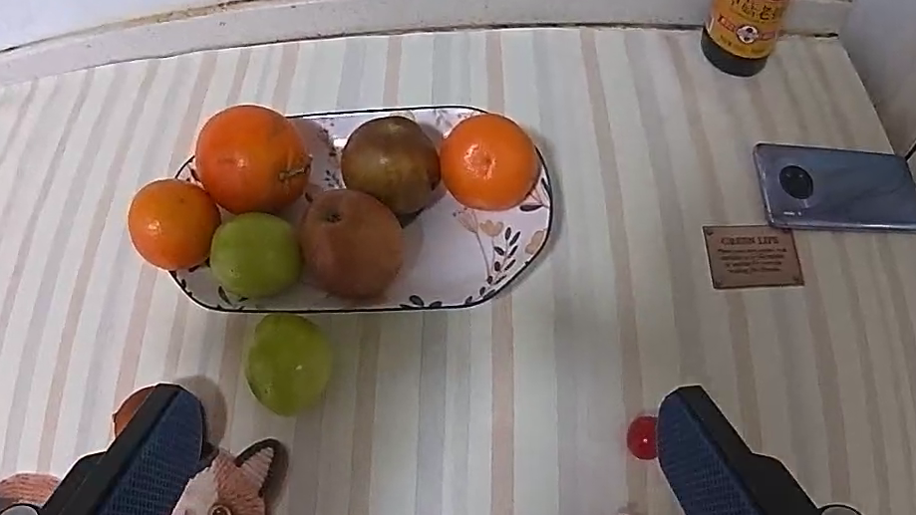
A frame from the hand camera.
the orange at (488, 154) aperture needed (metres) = 0.063
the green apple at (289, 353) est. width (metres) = 0.051
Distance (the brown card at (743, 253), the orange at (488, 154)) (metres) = 0.196
